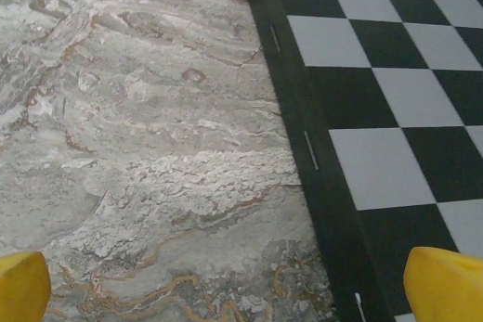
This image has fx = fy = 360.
Query: Which way, and how far, should the hand shift sideways to be centered on the chessboard at [390, 66]? Measure in centimetres. Digits only. Count right as positive.
Result: 9.3
Query: Still short of the chessboard at [390, 66] after the jaws advance 9 cm straight ahead?
Result: yes
Query: vertical gripper-frame offset to the chessboard at [390, 66]? Measure in centimetres. Digits only. Count down as positive.
Result: -1.8
